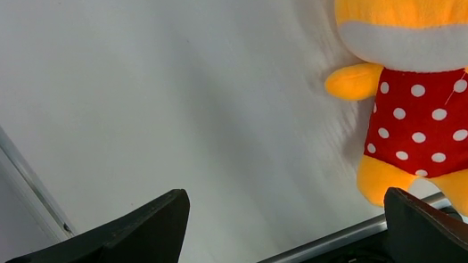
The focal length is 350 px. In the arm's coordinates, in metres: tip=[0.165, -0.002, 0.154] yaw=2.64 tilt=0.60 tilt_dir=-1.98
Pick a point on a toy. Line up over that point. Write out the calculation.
Toy: pixel (427, 7)
Where the gripper would land: (297, 128)
Error right in the image ≈ 0.068 m
Error up in the image ≈ 0.082 m
Image right, in the arm's axes = (cos(yaw), sin(yaw)) = (cos(2.64), sin(2.64)) = (-0.877, 0.481)
Image up, in the arm's axes = (-sin(yaw), cos(yaw)) = (-0.481, -0.877)
Move = error right × image right + error up × image up = 0.068 × (-0.877, 0.481) + 0.082 × (-0.481, -0.877) = (-0.099, -0.039) m
New position = tip + move = (0.165, -0.002) + (-0.099, -0.039) = (0.066, -0.041) m
Length of the move = √((-0.099)² + (-0.039)²) = 0.106 m
Lined up already (within 0.02 m)? 0.106 ≥ 0.02, so no
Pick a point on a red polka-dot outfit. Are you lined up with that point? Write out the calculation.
Red polka-dot outfit: pixel (431, 123)
Where the gripper would land: (297, 128)
Error right in the image ≈ 0.086 m
Error up in the image ≈ 0.018 m
Image right, in the arm's axes = (cos(yaw), sin(yaw)) = (cos(2.64), sin(2.64)) = (-0.877, 0.481)
Image up, in the arm's axes = (-sin(yaw), cos(yaw)) = (-0.481, -0.877)
Move = error right × image right + error up × image up = 0.086 × (-0.877, 0.481) + 0.018 × (-0.481, -0.877) = (-0.084, 0.026) m
New position = tip + move = (0.165, -0.002) + (-0.084, 0.026) = (0.081, 0.024) m
Length of the move = √((-0.084)² + 0.026²) = 0.088 m
Lined up (within 0.02 m)? 0.088 ≥ 0.02, so no
